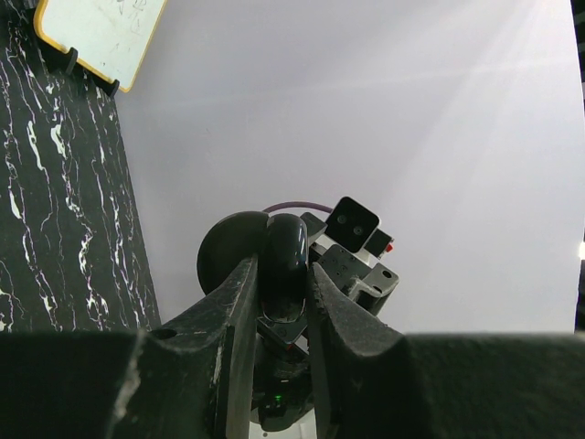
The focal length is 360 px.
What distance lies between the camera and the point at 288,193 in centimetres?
73.7

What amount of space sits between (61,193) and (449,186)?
2.314 ft

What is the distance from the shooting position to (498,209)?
0.78 meters

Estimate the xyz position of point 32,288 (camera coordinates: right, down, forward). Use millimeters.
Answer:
(-241, 63, 337)

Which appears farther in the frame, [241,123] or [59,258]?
[241,123]

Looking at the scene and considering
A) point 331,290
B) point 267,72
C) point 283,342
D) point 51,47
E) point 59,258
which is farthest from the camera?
point 267,72

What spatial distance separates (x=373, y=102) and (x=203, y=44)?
35.7 cm

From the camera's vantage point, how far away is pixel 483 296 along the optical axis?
31.51 inches

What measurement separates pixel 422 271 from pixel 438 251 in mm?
55

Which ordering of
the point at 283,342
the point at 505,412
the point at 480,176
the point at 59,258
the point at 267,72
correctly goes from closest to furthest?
the point at 505,412
the point at 283,342
the point at 59,258
the point at 267,72
the point at 480,176

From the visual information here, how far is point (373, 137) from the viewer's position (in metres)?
0.74

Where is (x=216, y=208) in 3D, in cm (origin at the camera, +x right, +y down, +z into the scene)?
(-14.1, -2.8, 72.7)

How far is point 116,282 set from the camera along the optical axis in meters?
0.53

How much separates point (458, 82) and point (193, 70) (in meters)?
0.54

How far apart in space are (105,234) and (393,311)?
590 millimetres

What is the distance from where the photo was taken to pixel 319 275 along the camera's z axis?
4.94 inches

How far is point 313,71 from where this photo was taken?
71.7cm

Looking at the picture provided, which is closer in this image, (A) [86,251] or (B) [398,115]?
(A) [86,251]

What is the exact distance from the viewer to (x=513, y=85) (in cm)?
75.2

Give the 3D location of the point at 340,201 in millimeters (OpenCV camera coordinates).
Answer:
(50, -19, 331)

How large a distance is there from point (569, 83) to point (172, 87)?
836 millimetres

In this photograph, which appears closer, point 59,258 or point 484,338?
point 484,338

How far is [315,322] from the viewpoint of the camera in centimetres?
10.2
